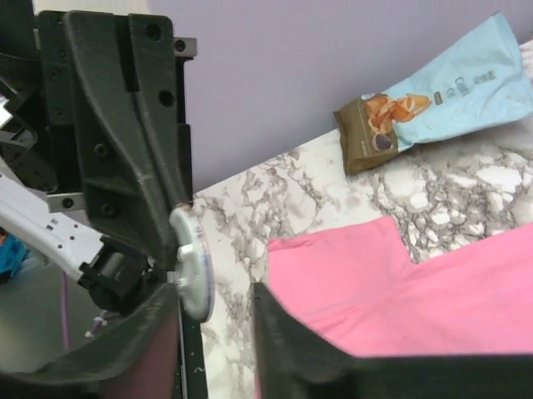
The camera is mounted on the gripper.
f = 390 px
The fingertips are 325 mm off the work surface.
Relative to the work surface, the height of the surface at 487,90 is 66 mm.
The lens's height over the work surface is 435 mm.
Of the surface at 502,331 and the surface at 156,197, the surface at 502,331 is lower.
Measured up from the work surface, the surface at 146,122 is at 367 mm.
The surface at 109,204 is 336 mm above the work surface.
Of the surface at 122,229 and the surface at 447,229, the surface at 447,229 is lower.
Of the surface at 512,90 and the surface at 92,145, the surface at 512,90 is lower.
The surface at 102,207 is 338 mm above the work surface.
